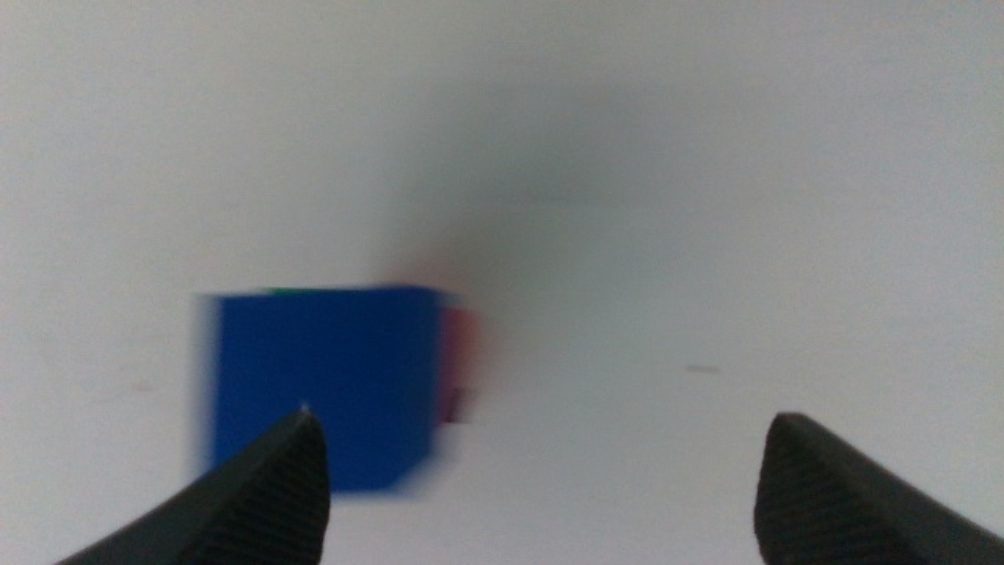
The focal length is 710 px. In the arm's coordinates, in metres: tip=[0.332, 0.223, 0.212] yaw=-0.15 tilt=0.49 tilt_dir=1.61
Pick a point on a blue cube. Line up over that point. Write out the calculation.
Blue cube: at (320, 386)
Where the gripper would land: (563, 409)
Error right in the image ≈ -0.059 m
Error up in the image ≈ 0.012 m
Image right, in the arm's axes = (cos(yaw), sin(yaw)) = (cos(-0.15), sin(-0.15)) = (0.989, -0.149)
Image up, in the arm's axes = (-sin(yaw), cos(yaw)) = (0.149, 0.989)
Move = error right · image right + error up · image up = -0.059 · (0.989, -0.149) + 0.012 · (0.149, 0.989) = (-0.057, 0.021) m
New position = tip + move = (0.332, 0.223) + (-0.057, 0.021) = (0.275, 0.244) m
Distance to move = √((-0.057)² + 0.021²) = 0.061 m
Lined up already (within 0.02 m)? 0.061 ≥ 0.02, so no
